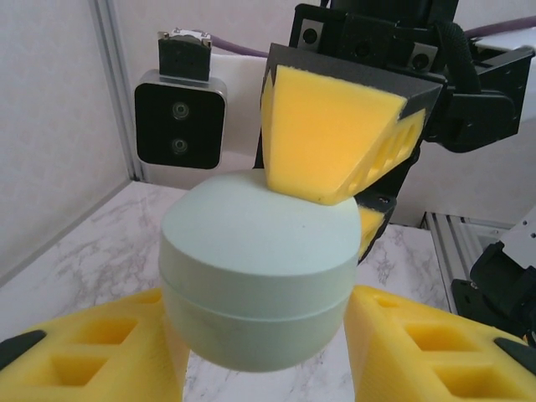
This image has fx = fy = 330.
- From this photo, how wide is the charging case located at (255, 268), in mm? Digits only.
= 40
- Report the depth value at the charging case located at (255, 268). Measure in mm. Digits only.
= 57
